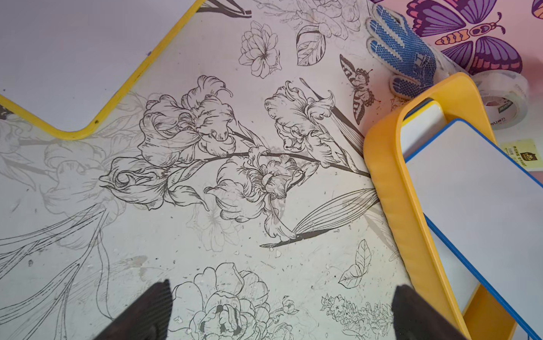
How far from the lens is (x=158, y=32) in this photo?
0.815 feet

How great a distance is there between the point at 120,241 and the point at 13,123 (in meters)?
0.113

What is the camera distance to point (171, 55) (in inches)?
9.93

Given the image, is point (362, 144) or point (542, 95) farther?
point (542, 95)

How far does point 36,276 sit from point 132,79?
0.524 ft

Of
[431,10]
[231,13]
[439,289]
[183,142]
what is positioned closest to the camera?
[183,142]

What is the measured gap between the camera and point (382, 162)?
0.317 m

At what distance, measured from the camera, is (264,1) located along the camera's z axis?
30.7 centimetres

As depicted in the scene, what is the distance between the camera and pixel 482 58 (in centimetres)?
50.3

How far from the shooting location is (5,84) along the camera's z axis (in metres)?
0.197

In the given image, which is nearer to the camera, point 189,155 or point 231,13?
point 189,155

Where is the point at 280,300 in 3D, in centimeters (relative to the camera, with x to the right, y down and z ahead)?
(1.0, 13.0, 28.5)

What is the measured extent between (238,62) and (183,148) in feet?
0.361

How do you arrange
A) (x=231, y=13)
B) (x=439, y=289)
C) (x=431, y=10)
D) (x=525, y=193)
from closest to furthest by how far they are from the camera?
(x=231, y=13) → (x=439, y=289) → (x=525, y=193) → (x=431, y=10)

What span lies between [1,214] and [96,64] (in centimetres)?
12.5

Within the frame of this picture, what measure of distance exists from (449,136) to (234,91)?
0.334 meters

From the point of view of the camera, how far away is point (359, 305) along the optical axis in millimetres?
334

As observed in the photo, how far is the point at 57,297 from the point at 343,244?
0.282 metres

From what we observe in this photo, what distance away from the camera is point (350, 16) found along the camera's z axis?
0.376 metres

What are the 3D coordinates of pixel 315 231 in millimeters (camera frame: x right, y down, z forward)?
(53, 68, 313)

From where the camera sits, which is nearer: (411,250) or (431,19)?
(411,250)

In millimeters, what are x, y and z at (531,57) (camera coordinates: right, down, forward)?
(529, -213, 482)

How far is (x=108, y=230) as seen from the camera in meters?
0.221
